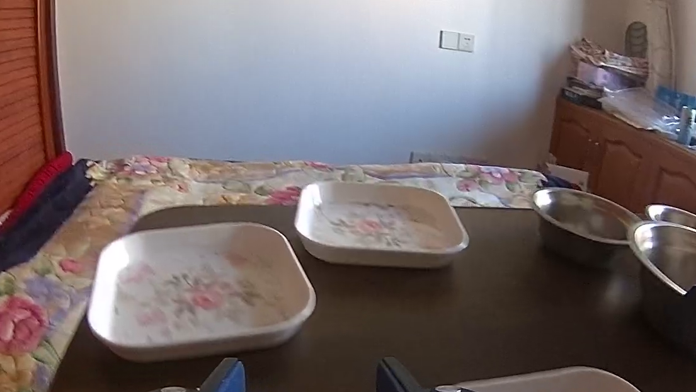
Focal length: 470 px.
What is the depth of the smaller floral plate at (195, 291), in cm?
31.7
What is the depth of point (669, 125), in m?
1.349
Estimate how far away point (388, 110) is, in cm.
204.3
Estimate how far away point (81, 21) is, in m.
1.733
